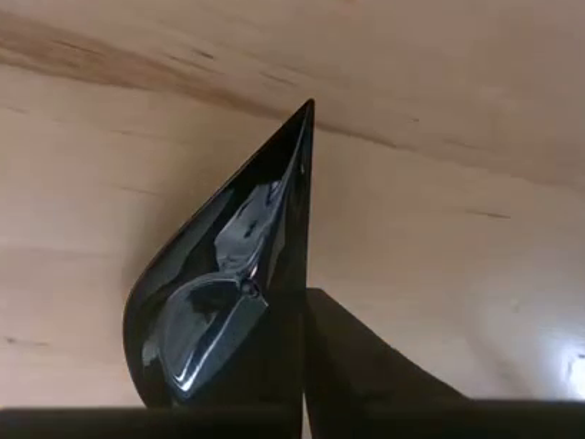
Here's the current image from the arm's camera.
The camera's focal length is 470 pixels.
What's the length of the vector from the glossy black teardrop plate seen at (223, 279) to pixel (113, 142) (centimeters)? I get 4.2 cm.
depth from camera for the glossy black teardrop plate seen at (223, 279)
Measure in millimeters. The depth is 116 mm.
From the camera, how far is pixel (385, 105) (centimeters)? 12.3 cm, roughly.
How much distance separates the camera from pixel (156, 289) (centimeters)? Around 11.7 cm.
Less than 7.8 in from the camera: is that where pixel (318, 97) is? yep
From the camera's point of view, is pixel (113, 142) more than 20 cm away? nope
